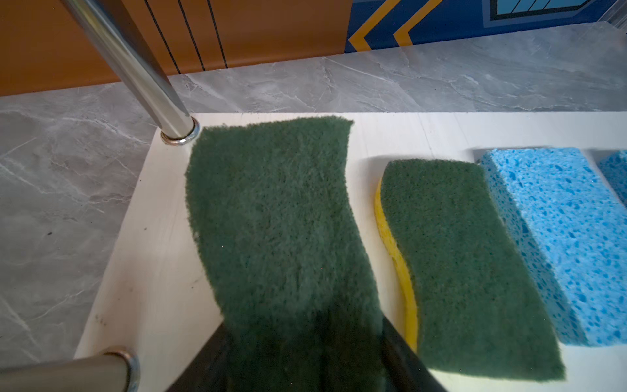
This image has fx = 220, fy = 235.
**Question:** Suppose the blue sponge at (x=565, y=217) were carried across to the other side of the gripper. Would the gripper then be to the left of it, as the camera sees it?
**Answer:** no

**Question:** Nudging the dark-green sponge at (x=486, y=330) sideways with fingers on its left side in the camera's view: toward the gripper or away from the gripper?
**Answer:** away from the gripper

